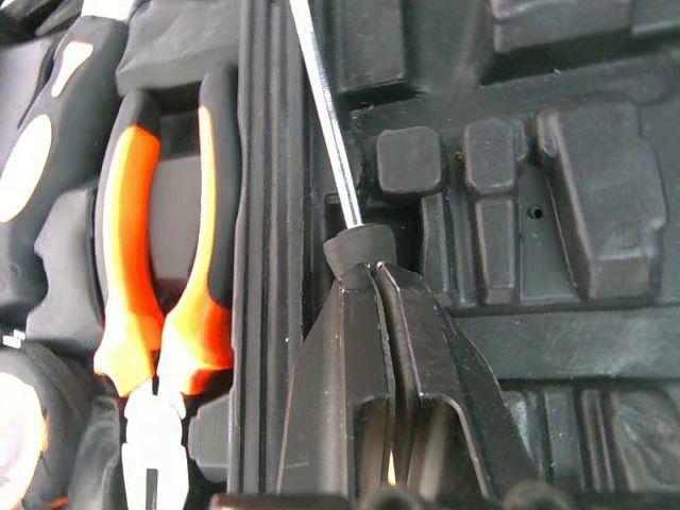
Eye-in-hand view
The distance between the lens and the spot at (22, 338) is 139 mm.
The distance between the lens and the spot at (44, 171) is 143 mm.
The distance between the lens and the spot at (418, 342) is 67 mm.
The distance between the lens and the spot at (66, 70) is 152 mm.
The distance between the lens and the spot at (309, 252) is 113 mm.
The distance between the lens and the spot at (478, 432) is 56 mm.
